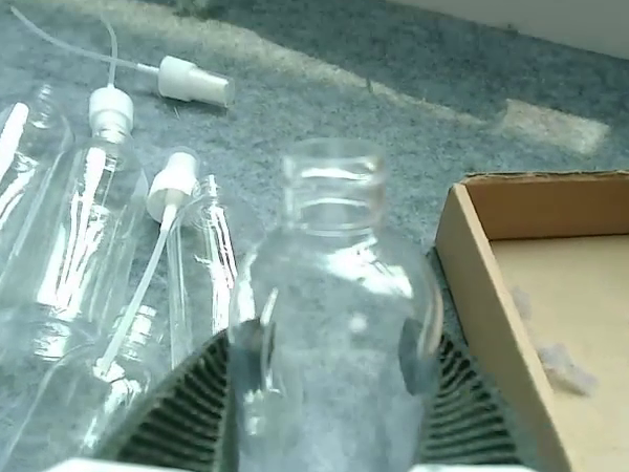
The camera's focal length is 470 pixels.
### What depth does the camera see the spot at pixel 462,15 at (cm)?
Maybe 38.2 cm.

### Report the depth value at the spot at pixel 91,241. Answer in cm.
It's about 22.2 cm away.

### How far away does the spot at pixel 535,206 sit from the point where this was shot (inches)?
I'd say 8.6 in.

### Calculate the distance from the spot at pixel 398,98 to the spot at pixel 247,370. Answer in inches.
~9.7 in

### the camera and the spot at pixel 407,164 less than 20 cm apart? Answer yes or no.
No.

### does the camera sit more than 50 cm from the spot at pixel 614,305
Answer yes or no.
No.

